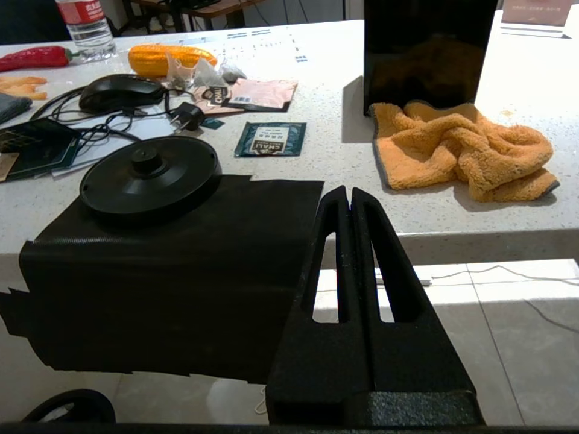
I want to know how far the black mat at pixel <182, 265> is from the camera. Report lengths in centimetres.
Around 32.9 centimetres
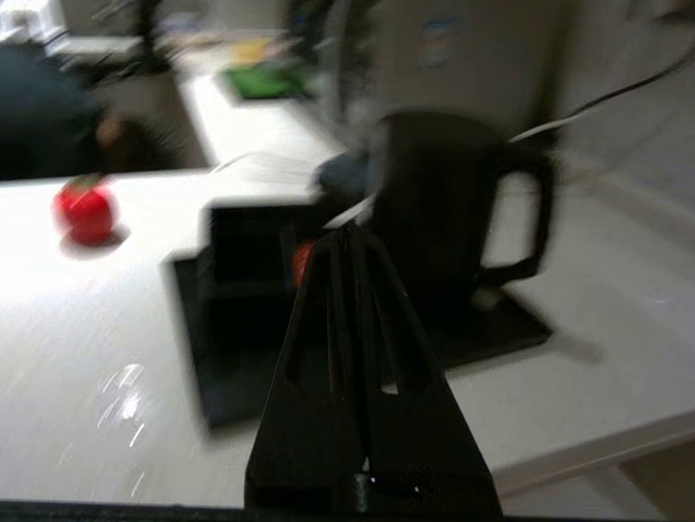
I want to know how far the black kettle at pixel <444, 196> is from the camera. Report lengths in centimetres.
Around 42.1 centimetres
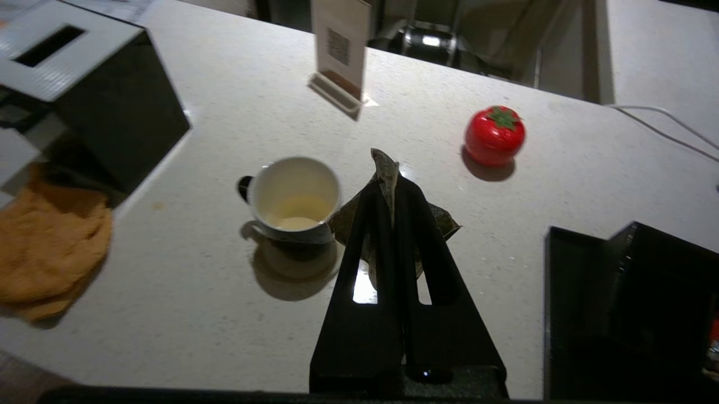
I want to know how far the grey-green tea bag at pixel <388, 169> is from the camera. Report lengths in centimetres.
Around 12.0 centimetres
